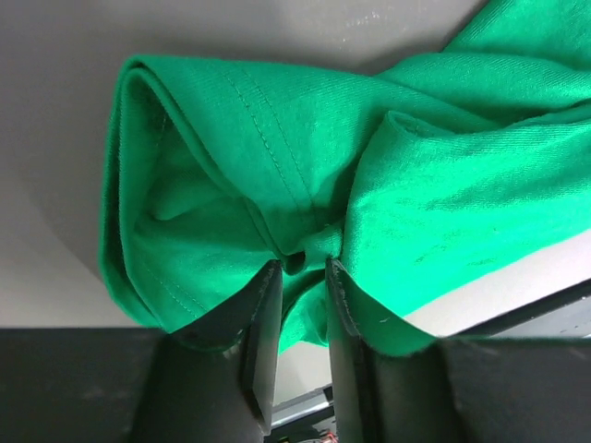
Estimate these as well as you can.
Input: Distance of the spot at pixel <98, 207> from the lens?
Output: 12.5 cm.
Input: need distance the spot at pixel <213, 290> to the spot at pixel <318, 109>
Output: 10.2 cm.
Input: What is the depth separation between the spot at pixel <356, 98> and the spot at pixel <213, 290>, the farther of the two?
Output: 6.0 cm.
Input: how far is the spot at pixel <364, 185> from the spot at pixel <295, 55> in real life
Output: 4.6 cm.
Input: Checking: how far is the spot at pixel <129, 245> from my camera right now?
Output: 11.7 cm.
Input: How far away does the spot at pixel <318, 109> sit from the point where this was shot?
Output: 10.3 cm.
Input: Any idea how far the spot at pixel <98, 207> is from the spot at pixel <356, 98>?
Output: 9.5 cm.
